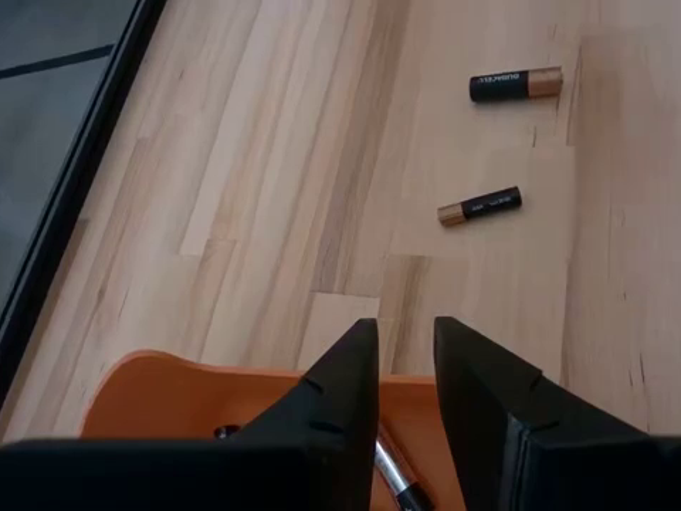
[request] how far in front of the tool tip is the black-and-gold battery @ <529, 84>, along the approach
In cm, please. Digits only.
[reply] 17.0
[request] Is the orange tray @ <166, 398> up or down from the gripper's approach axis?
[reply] down
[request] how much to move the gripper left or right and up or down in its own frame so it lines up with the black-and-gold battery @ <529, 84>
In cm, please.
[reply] 8.3 to the right, 6.0 up
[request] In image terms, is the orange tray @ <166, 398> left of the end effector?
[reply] yes
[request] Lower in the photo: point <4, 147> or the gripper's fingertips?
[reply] the gripper's fingertips
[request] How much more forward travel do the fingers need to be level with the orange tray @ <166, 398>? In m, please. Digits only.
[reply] 0.088
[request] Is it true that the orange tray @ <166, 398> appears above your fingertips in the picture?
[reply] no
